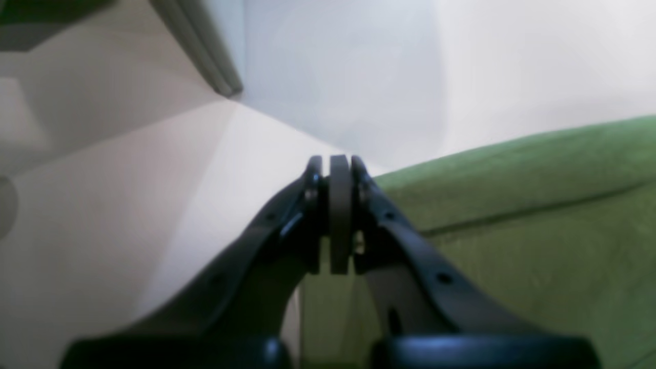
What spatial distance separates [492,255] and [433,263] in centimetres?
16.0

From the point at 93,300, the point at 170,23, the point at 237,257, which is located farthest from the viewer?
the point at 93,300

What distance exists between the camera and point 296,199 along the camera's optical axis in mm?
93

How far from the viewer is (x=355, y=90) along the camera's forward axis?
0.238 metres

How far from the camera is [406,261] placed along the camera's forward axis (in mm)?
68

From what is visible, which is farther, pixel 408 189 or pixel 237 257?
pixel 408 189

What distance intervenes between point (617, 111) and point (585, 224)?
10.0 cm

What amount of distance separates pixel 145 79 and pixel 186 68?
39mm

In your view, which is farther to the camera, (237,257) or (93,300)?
(93,300)

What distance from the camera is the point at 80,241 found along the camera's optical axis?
8.77 inches

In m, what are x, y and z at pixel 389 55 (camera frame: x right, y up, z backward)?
(0.049, 0.116, -0.243)

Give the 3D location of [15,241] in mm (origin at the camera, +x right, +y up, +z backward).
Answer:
(-264, -45, -225)

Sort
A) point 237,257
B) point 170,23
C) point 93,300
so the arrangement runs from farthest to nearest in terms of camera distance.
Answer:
point 93,300 → point 170,23 → point 237,257

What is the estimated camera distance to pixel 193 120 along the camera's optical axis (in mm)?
240

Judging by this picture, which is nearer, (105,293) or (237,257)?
(237,257)

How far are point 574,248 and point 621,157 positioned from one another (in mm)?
82

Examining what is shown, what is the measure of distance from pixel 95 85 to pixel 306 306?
272 millimetres

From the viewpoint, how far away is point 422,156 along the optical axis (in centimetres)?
22.4

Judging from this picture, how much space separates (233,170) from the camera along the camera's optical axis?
0.751ft

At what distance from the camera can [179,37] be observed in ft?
0.554

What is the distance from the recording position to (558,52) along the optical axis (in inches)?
9.30

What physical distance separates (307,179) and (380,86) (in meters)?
0.165

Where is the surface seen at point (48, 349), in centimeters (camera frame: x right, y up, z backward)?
(-21.6, -12.3, -20.6)
